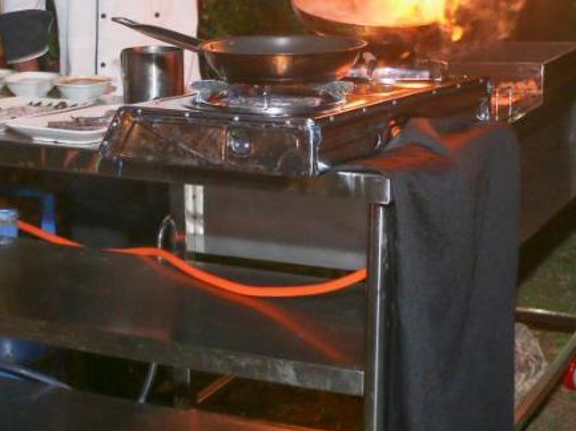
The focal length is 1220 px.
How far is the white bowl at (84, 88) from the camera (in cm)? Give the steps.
Edges: (56, 89), (113, 88)
True span ≈ 13.1 cm
Span in pixels = √((113 − 56)² + (89 − 88)²) = 57 px
Depth = focal length × true span / span in pixels = 1220 × 13.1 / 57 = 280.4 cm
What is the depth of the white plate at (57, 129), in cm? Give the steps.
Edges: (7, 128), (116, 115)
True span ≈ 21.4 cm
Span in pixels = √((116 − 7)² + (128 − 115)²) = 110 px
Depth = focal length × true span / span in pixels = 1220 × 21.4 / 110 = 237.3 cm
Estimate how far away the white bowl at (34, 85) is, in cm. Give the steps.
Edges: (5, 80), (56, 80)
True span ≈ 11.6 cm
Span in pixels = 56 − 5 = 51 px
Depth = focal length × true span / span in pixels = 1220 × 11.6 / 51 = 277.5 cm
